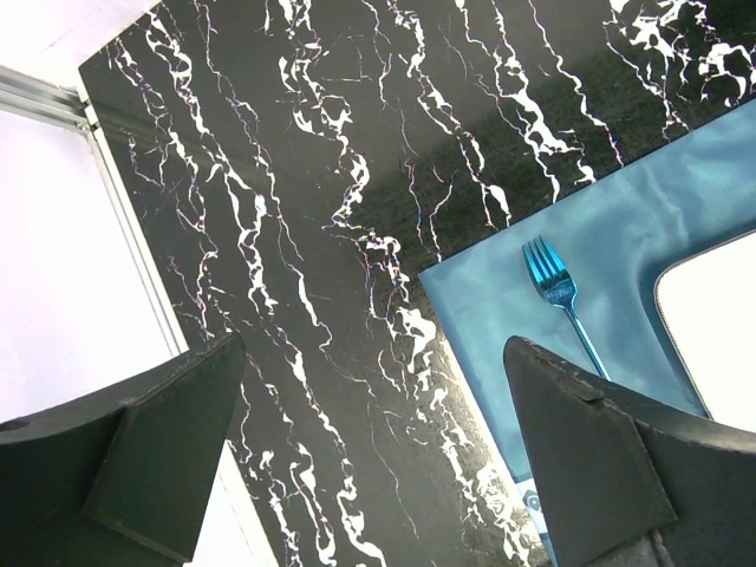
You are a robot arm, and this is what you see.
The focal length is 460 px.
Relative to the jaws, the side-to-side position of the fork is 14.0 cm right.
To be level with the fork, the gripper must still advance 15.1 cm.
